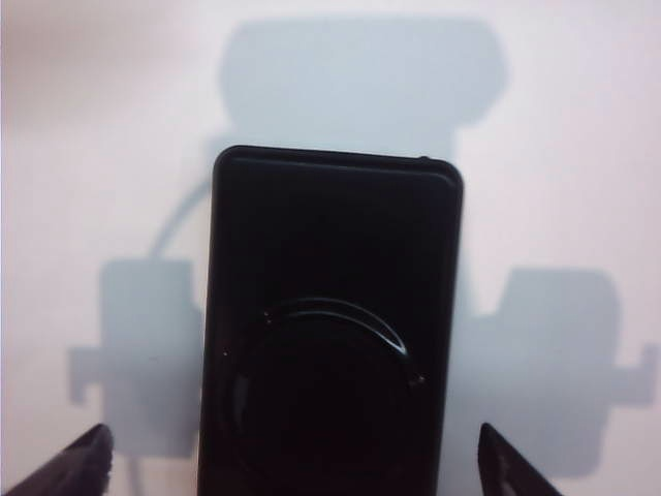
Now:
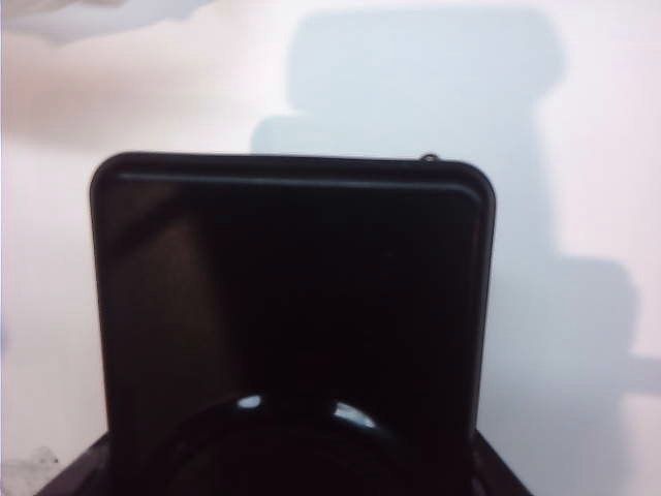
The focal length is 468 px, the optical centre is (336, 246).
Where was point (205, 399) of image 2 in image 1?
moved
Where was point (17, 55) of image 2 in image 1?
out of view
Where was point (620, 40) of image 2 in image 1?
out of view
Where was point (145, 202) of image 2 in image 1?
moved
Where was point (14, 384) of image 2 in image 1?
out of view
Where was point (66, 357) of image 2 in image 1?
out of view
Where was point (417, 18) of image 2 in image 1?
out of view
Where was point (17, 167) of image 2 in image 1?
out of view
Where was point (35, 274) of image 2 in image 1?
out of view
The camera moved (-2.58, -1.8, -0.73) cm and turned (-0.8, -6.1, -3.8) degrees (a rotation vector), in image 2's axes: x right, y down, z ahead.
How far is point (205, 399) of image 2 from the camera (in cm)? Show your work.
Match in image 1: it moved, so can't triangulate
Depth by eye ≈ 8.4 cm
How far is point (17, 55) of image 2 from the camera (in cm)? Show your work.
Match in image 1: out of view, so can't triangulate
Depth by eye ≈ 17.2 cm
